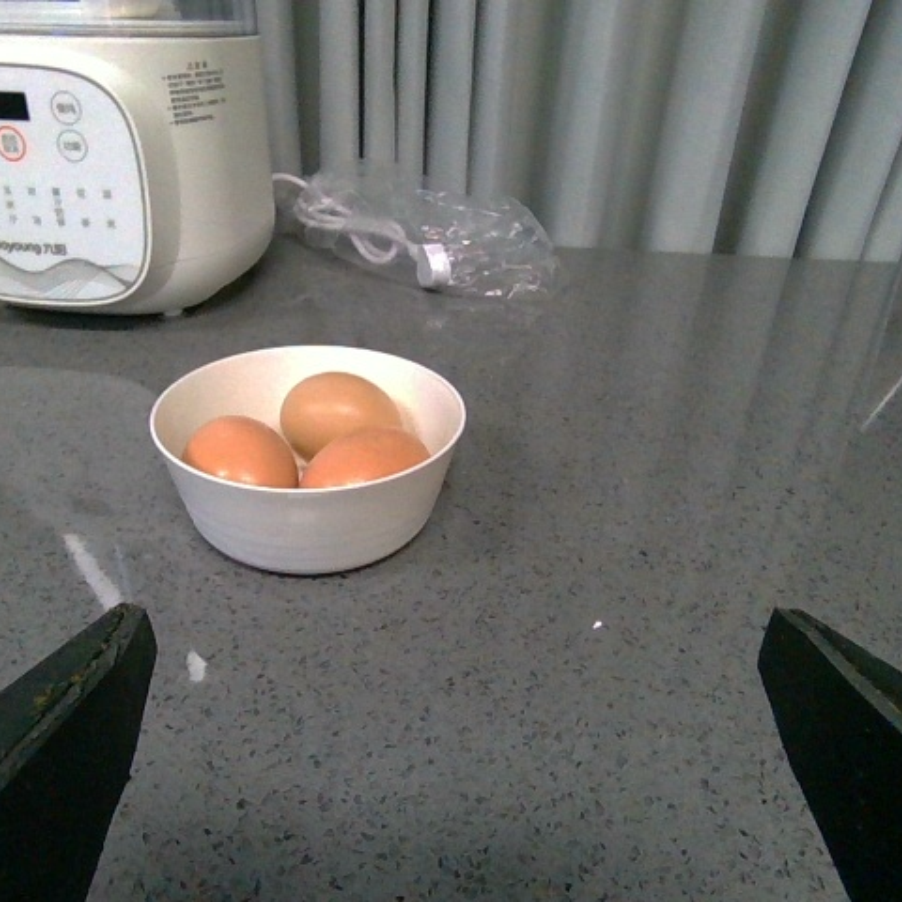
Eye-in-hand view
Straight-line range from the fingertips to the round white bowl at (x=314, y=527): 15.1 cm.
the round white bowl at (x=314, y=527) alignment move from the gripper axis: Left 3.1 cm, down 7.4 cm.
